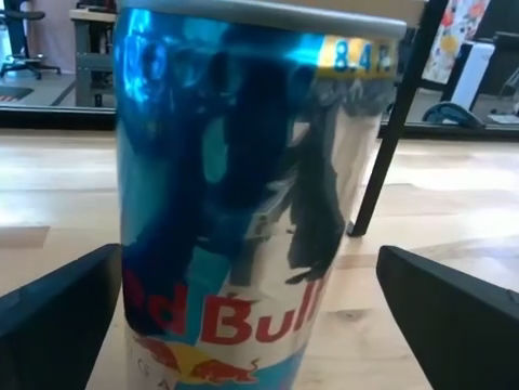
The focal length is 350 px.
Input: Does the can at (255, 79) lie closer than 4.1 centimetres to the tips of the claw? (yes/no)
Output: No.
